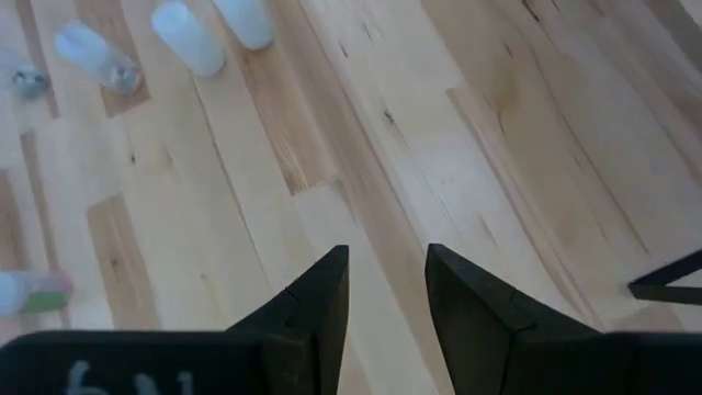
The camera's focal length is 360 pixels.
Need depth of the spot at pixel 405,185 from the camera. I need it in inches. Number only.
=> 11.3
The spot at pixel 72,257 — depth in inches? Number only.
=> 12.1
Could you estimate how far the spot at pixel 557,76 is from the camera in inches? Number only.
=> 11.5
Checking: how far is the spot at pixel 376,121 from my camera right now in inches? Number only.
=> 11.9
